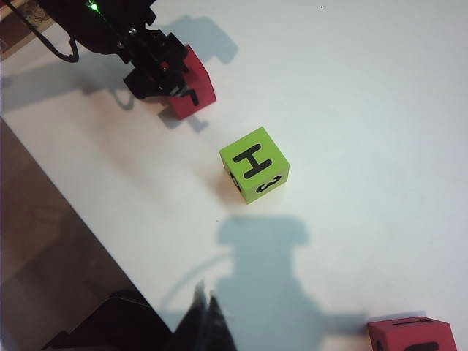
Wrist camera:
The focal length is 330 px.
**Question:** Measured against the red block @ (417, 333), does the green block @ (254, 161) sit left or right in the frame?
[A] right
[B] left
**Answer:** B

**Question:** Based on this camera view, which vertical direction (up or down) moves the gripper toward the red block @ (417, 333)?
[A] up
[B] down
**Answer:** B

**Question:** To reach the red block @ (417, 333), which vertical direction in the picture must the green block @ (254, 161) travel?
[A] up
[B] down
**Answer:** B

